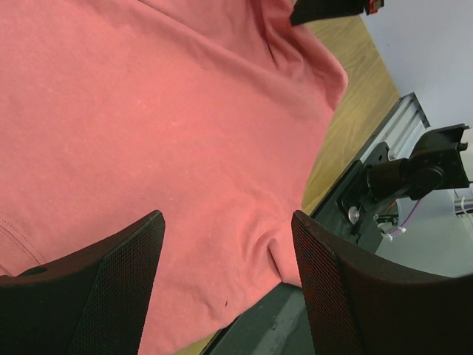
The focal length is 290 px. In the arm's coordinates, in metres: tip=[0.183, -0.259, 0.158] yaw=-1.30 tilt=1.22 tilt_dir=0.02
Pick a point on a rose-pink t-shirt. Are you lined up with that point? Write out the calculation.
Rose-pink t-shirt: pixel (185, 109)
Where the gripper would land if lowered vertically: (142, 236)
Error right in the image ≈ 0.032 m
Error up in the image ≈ 0.138 m
Image right, in the arm's axes = (cos(yaw), sin(yaw)) = (cos(-1.30), sin(-1.30)) = (0.267, -0.964)
Image up, in the arm's axes = (-sin(yaw), cos(yaw)) = (0.964, 0.267)
Move = error right · image right + error up · image up = 0.032 · (0.267, -0.964) + 0.138 · (0.964, 0.267) = (0.142, 0.006) m
Goal = tip + move = (0.183, -0.259) + (0.142, 0.006) = (0.325, -0.253) m
Distance to move = √(0.142² + 0.006²) = 0.142 m
Lined up (within 0.02 m)? 0.142 ≥ 0.02, so no
